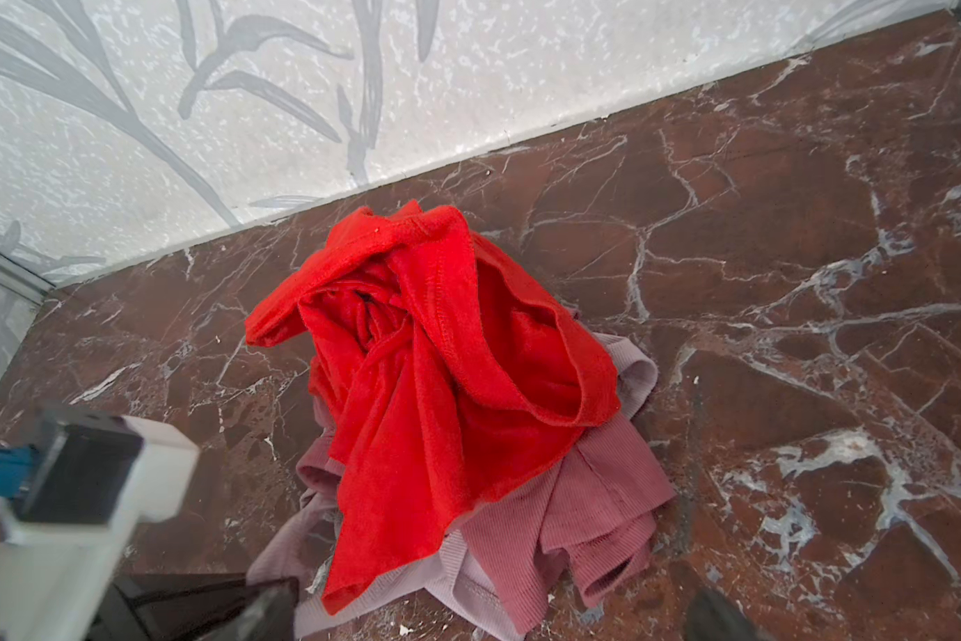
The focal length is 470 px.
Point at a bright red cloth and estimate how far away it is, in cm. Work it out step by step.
Pixel: (462, 379)
Opposite edges: (305, 263), (483, 502)
Size in the image = sqrt((483 - 305)**2 + (502 - 263)**2) = 298 px
True size ~ 16.0 cm
Distance from the camera = focal length * true size / size in the image = 470 * 16.0 / 298 = 25.2 cm
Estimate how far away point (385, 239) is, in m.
0.248
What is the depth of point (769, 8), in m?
0.422
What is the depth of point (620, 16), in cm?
43.1
